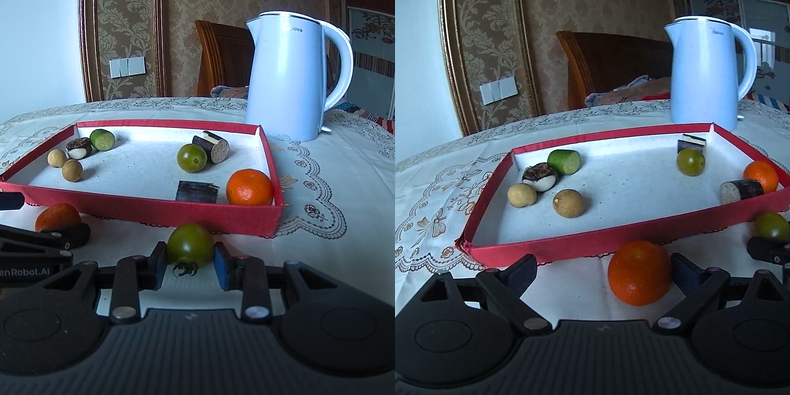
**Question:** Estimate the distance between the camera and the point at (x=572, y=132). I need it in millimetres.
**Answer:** 444

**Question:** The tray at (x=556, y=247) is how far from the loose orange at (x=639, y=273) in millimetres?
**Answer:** 64

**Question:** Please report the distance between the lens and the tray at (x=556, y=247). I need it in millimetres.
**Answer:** 162

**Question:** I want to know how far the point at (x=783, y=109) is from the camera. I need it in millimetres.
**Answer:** 1213

